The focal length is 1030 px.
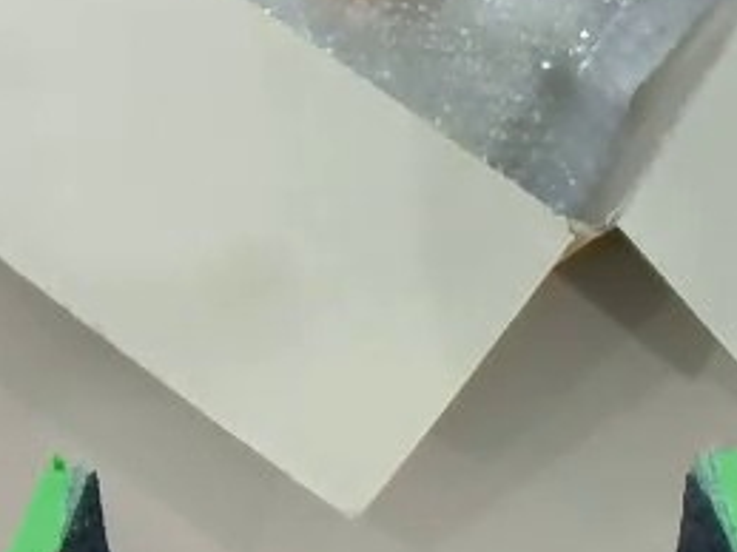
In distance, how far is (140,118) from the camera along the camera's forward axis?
1.116 ft

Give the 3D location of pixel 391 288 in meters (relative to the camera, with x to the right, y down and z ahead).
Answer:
(0.007, 0.004, 0.338)

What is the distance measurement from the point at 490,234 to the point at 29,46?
17.2 centimetres

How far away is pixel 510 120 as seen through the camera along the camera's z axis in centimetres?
42.8

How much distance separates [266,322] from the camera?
0.348 meters

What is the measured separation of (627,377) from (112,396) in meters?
0.213

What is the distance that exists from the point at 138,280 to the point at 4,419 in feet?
0.325

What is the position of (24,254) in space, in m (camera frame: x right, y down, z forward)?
(-0.124, -0.007, 0.358)

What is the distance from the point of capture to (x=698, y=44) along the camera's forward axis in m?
0.363

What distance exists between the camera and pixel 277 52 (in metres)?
0.328

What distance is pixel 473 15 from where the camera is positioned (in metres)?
0.435

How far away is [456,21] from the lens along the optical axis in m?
0.434

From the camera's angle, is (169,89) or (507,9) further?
(507,9)

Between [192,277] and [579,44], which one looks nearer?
[192,277]

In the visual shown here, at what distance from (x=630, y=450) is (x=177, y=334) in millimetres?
195

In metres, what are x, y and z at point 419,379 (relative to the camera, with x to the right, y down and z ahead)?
(0.017, 0.035, 0.343)

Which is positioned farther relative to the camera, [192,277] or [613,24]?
[613,24]

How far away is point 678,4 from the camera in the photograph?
413mm

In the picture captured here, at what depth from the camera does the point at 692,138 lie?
1.076ft

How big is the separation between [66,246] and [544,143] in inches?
7.89

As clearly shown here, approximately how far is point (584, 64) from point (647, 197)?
0.133m
